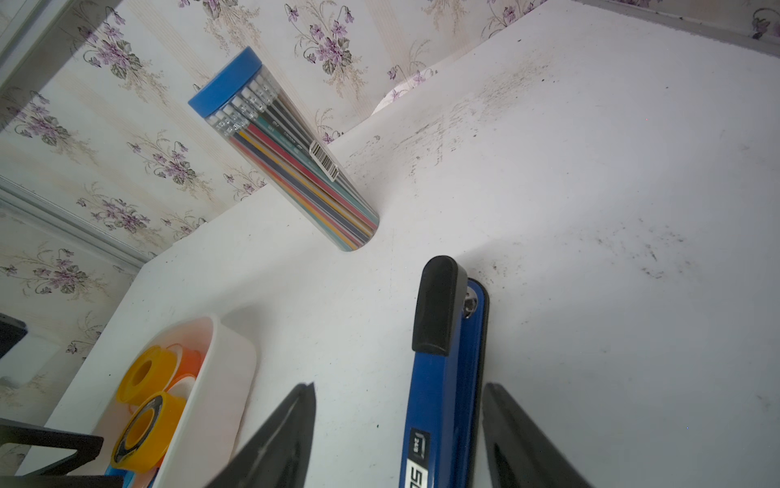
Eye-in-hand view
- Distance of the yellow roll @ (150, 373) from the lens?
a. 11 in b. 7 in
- a
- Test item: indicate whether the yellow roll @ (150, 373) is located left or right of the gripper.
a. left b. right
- a
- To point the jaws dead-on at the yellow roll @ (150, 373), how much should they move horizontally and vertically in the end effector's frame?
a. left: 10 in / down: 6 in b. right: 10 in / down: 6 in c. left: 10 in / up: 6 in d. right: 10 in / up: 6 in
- a
